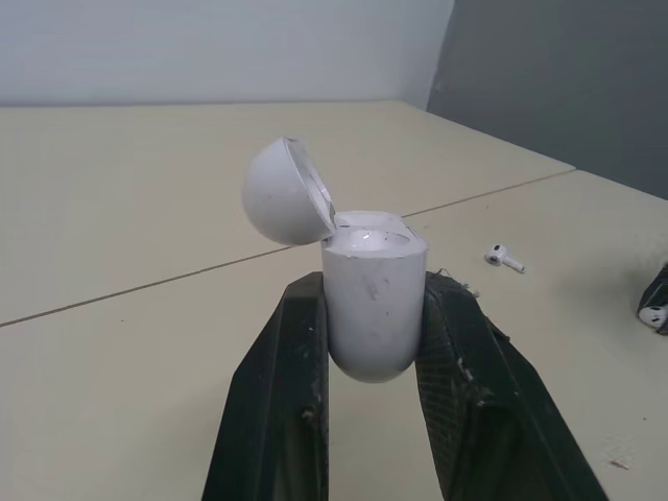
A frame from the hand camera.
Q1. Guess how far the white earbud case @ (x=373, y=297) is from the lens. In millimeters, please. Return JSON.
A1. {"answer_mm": 73}

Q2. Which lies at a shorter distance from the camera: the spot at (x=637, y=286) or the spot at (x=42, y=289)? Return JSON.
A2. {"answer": "spot at (x=42, y=289)"}

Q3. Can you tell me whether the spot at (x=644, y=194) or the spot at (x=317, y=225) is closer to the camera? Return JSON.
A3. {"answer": "spot at (x=317, y=225)"}

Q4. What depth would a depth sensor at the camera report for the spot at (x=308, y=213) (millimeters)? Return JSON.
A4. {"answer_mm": 74}

